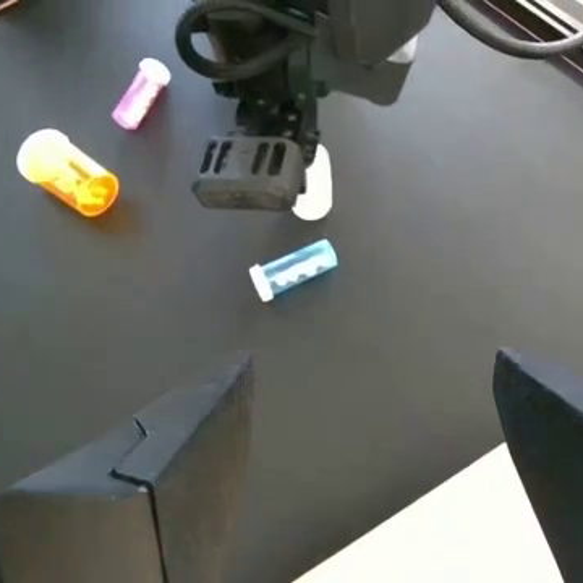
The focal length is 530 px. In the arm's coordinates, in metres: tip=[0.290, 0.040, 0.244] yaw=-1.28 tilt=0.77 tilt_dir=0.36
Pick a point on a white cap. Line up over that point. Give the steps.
White cap: pixel (313, 208)
Where the gripper would land: (380, 474)
Error right in the image ≈ -0.046 m
Error up in the image ≈ 0.201 m
Image right, in the arm's axes = (cos(yaw), sin(yaw)) = (cos(-1.28), sin(-1.28)) = (0.287, -0.958)
Image up, in the arm's axes = (-sin(yaw), cos(yaw)) = (0.958, 0.287)
Move = error right * image right + error up * image up = -0.046 * (0.287, -0.958) + 0.201 * (0.958, 0.287) = (0.179, 0.102) m
Target = tip + move = (0.290, 0.040) + (0.179, 0.102) = (0.469, 0.142) m
Length of the move = sqrt(0.179^2 + 0.102^2) = 0.206 m
Already lined up (within 0.02 m)? 0.206 >= 0.02, so no
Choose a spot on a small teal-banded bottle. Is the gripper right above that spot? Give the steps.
Small teal-banded bottle: pixel (277, 276)
Where the gripper would land: (380, 474)
Error right in the image ≈ -0.070 m
Error up in the image ≈ 0.137 m
Image right, in the arm's axes = (cos(yaw), sin(yaw)) = (cos(-1.28), sin(-1.28)) = (0.287, -0.958)
Image up, in the arm's axes = (-sin(yaw), cos(yaw)) = (0.958, 0.287)
Move = error right * image right + error up * image up = -0.070 * (0.287, -0.958) + 0.137 * (0.958, 0.287) = (0.111, 0.106) m
Target = tip + move = (0.290, 0.040) + (0.111, 0.106) = (0.401, 0.146) m
Length of the move = sqrt(0.111^2 + 0.106^2) = 0.153 m
Lined up (within 0.02 m)? 0.153 >= 0.02, so no
